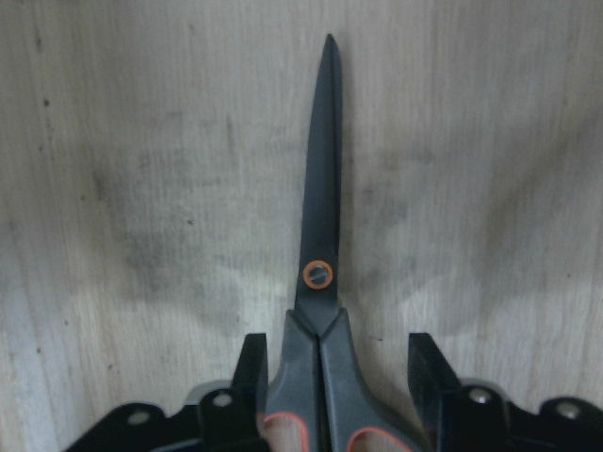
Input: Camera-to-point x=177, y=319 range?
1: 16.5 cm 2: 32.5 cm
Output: 1
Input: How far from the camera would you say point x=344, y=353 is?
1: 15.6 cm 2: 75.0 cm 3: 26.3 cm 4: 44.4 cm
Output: 1
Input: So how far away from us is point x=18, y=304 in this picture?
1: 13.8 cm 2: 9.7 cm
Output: 1
